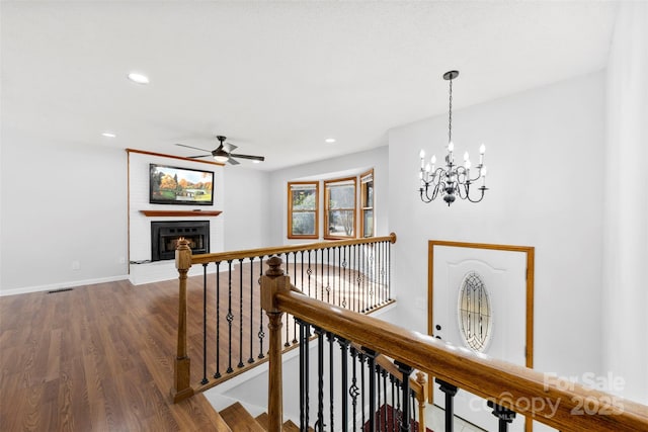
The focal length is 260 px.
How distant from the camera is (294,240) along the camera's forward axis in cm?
709

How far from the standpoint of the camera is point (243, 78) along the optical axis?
8.21 ft

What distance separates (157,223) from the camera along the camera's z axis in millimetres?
5223

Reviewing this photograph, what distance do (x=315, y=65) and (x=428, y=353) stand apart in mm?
2336

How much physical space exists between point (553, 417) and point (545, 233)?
9.03 feet

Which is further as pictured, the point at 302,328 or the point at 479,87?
the point at 479,87

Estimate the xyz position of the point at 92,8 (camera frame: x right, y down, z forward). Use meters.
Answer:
(-1.46, -1.31, 1.67)

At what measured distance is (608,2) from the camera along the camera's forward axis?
163 centimetres

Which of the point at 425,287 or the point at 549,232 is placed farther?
the point at 425,287

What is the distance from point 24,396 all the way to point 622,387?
398 cm

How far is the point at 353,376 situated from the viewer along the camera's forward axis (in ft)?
3.84

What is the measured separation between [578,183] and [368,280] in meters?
3.37

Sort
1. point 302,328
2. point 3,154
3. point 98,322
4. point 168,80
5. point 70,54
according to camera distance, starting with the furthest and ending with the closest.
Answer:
1. point 3,154
2. point 98,322
3. point 168,80
4. point 70,54
5. point 302,328

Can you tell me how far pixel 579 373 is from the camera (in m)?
2.45

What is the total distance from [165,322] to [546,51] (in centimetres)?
460

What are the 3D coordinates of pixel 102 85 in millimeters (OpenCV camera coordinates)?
(-2165, -1278, 2590)

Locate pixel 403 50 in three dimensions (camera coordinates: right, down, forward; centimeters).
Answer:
(62, -130, 207)

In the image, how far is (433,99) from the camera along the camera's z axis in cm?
296

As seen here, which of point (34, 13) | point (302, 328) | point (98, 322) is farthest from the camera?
point (98, 322)

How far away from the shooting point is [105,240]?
496 cm

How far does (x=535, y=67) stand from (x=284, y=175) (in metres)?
5.78

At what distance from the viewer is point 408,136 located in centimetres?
377
